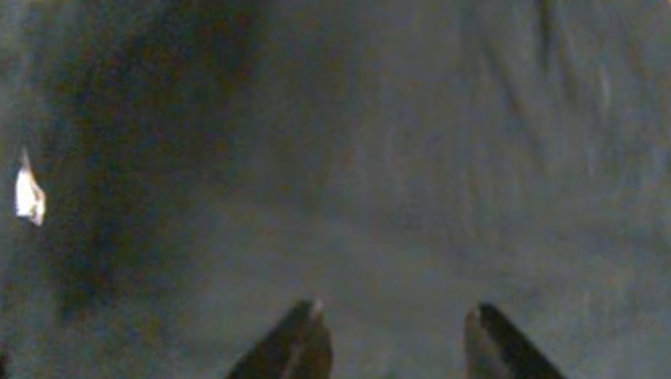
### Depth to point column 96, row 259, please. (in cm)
38.3 centimetres

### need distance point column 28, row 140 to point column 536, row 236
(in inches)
14.4 inches

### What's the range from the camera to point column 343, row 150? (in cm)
28.6 centimetres

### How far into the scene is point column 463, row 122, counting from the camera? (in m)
0.253 metres

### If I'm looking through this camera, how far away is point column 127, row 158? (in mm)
363 millimetres

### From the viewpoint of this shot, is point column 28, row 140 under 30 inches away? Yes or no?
Yes

